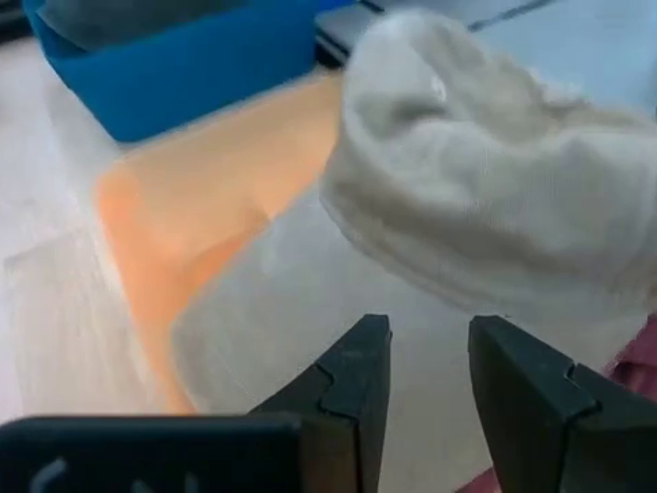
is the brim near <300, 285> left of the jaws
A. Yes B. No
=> A.
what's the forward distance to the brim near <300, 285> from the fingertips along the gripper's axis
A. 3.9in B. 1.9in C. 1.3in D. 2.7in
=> C.
